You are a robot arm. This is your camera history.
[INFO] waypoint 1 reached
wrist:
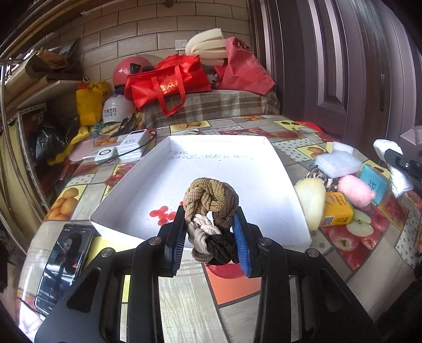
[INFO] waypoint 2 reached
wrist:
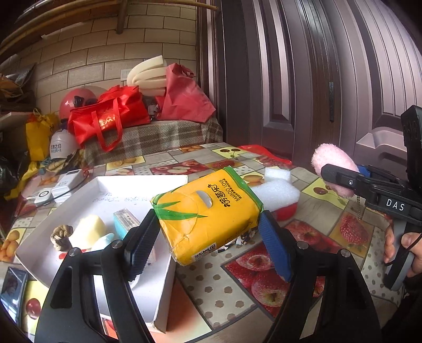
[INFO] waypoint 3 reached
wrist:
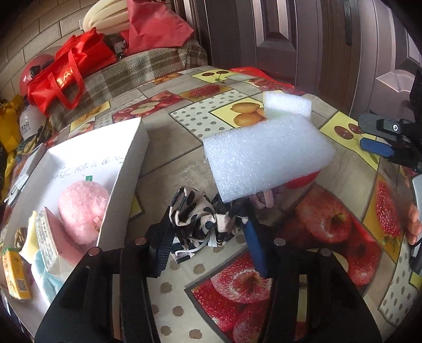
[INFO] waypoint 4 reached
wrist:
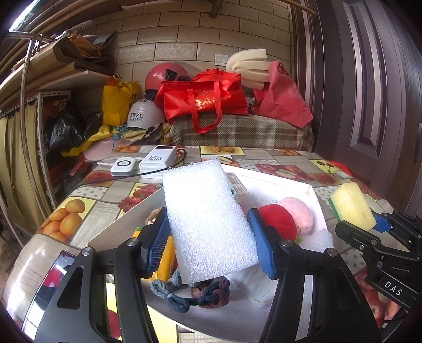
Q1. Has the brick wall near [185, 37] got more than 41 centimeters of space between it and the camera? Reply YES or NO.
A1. YES

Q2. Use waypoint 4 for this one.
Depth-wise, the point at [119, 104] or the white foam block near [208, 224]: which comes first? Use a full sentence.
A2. Of the point at [119, 104] and the white foam block near [208, 224], the shallower in depth is the white foam block near [208, 224].

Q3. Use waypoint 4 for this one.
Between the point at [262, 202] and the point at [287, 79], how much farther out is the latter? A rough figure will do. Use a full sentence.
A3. Compared with the point at [262, 202], the point at [287, 79] is farther from the lens by 35 centimeters.

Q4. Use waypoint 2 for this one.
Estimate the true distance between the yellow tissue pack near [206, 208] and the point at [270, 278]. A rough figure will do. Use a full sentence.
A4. As the crow flies, the yellow tissue pack near [206, 208] to the point at [270, 278] is 14 centimeters.

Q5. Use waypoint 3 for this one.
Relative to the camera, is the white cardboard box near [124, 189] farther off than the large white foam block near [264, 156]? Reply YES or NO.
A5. YES

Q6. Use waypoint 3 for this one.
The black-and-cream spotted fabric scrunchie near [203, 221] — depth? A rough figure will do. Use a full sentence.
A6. The black-and-cream spotted fabric scrunchie near [203, 221] appears at a camera distance of 10 centimeters.

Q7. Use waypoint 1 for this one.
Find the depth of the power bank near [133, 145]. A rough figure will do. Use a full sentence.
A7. Seen from the camera, the power bank near [133, 145] lies at a depth of 40 centimeters.

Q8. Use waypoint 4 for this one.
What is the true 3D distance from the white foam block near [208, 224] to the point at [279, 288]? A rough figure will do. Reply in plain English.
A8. Straight-line distance, the white foam block near [208, 224] to the point at [279, 288]: 6 centimeters.

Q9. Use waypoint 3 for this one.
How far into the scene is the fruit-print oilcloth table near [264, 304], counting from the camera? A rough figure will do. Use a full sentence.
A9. Along the camera's viewing axis, the fruit-print oilcloth table near [264, 304] is 8 centimeters out.

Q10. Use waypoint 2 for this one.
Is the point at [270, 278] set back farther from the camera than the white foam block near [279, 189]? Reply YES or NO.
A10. NO

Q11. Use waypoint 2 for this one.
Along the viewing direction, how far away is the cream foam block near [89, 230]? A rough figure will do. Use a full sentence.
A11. From the lens, the cream foam block near [89, 230] is about 17 centimeters away.

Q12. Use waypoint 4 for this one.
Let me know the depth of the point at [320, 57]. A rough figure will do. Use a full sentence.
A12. The camera sees the point at [320, 57] at a depth of 58 centimeters.

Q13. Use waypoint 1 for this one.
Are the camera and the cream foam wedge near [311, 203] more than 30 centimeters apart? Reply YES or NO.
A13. NO

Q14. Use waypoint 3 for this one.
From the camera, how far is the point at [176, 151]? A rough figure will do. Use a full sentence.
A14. The z-distance from the camera to the point at [176, 151] is 21 centimeters.

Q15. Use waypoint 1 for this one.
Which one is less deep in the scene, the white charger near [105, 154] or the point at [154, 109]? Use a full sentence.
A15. Between the white charger near [105, 154] and the point at [154, 109], the lens is nearest to the white charger near [105, 154].

